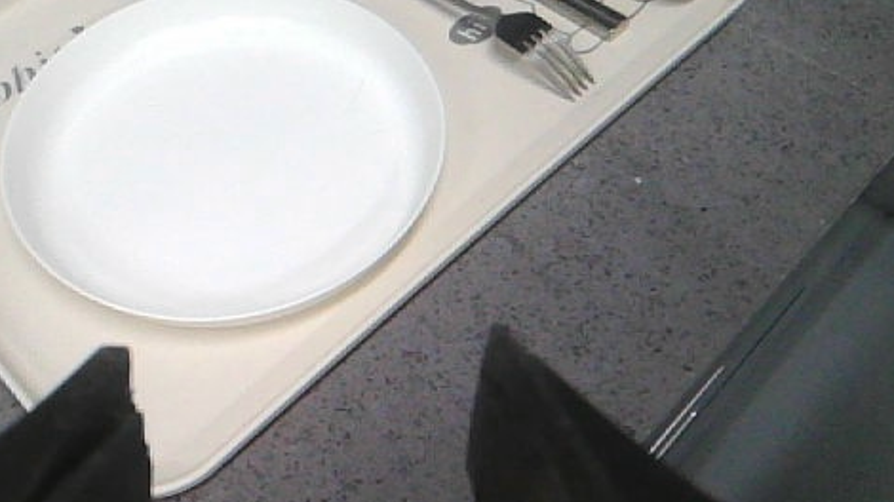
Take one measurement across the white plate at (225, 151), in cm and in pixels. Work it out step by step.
Physical size ≈ 18.1 cm
Opposite edges: (3, 163), (442, 142)
Size in pixels = √((442 - 3)² + (163 - 142)²) = 440 px
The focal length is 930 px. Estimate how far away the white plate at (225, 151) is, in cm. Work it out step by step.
Distance from the camera = focal length × physical size / size in pixels = 930 × 18.1 / 440 = 38.3 cm
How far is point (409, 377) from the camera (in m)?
0.334
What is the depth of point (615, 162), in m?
0.385
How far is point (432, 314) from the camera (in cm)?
34.8
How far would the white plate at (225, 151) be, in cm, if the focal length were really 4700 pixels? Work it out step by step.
Distance from the camera = focal length × physical size / size in pixels = 4700 × 18.1 / 440 = 193.3 cm
